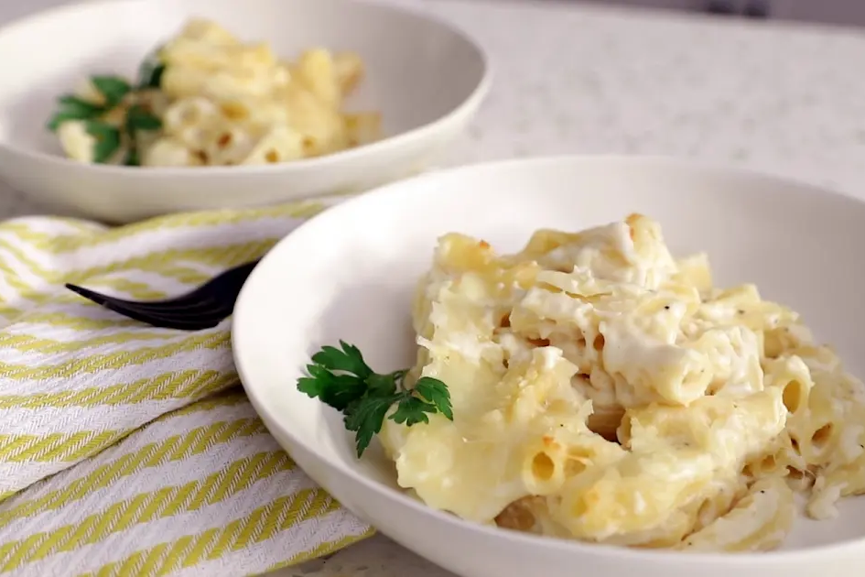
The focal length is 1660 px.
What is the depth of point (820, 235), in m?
0.55
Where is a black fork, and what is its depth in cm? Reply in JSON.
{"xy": [185, 304], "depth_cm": 53.6}
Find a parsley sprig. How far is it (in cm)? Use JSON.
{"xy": [370, 392], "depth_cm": 48.1}
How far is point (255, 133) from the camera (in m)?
0.64
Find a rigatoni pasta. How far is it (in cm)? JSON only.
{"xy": [626, 399], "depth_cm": 46.4}
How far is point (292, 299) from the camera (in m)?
0.52
